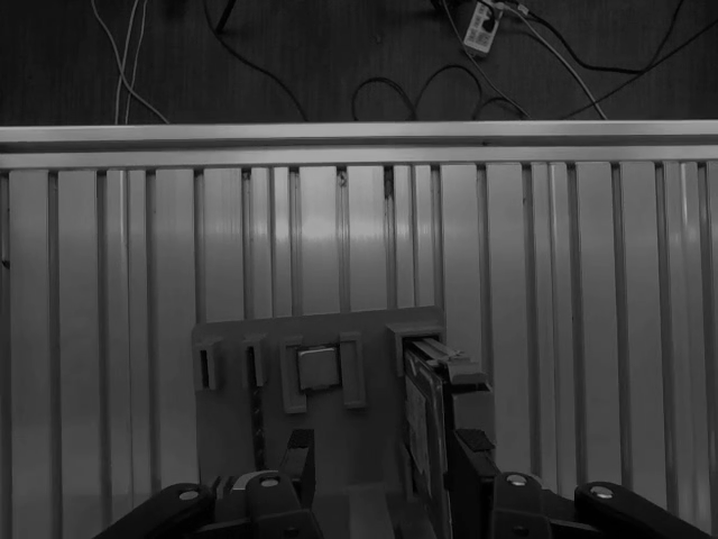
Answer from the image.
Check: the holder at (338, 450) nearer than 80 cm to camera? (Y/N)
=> Y
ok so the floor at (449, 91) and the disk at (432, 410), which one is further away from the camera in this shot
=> The floor
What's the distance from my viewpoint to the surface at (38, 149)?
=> 36.9 cm
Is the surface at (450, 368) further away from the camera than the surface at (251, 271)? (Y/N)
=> N
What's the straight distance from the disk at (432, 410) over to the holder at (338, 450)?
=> 15.4 cm
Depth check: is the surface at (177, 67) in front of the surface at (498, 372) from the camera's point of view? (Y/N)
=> N
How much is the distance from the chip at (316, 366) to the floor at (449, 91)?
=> 110.4 cm
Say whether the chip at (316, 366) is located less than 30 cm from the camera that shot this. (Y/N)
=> N
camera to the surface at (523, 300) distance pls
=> 38.1 cm
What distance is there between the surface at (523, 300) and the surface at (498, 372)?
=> 6.5 cm
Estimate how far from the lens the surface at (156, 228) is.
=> 37.0 cm
